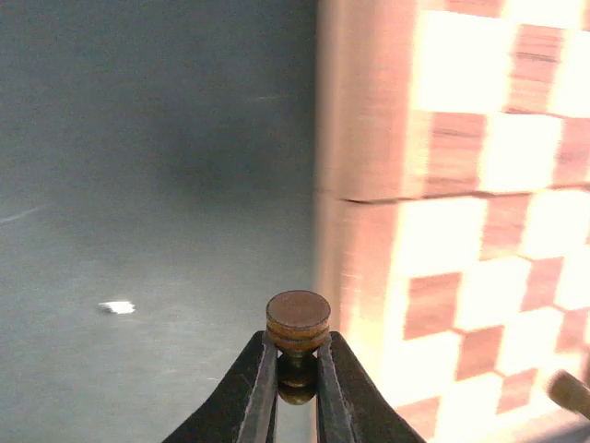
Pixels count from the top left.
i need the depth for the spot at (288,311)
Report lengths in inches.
3.3 inches
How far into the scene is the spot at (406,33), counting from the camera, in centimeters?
10.4 centimeters
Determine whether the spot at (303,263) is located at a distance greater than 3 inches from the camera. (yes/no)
Yes
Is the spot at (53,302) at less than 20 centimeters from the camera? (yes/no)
Yes
